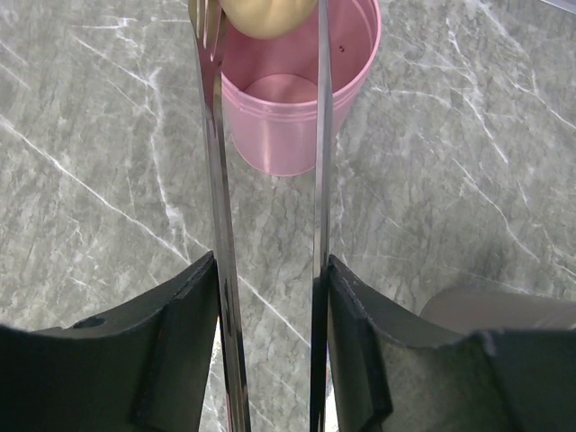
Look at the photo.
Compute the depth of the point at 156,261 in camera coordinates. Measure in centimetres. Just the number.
33.3
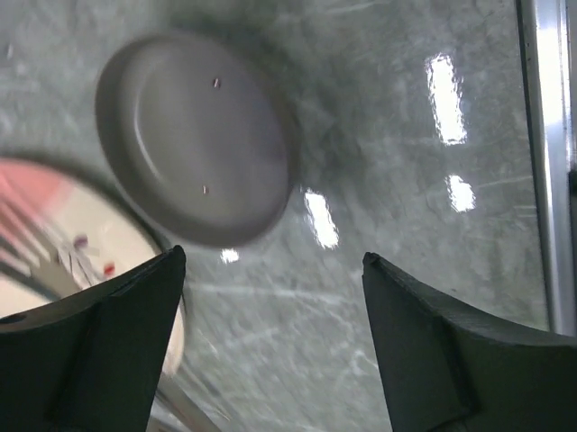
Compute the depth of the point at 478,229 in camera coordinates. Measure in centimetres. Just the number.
19.8
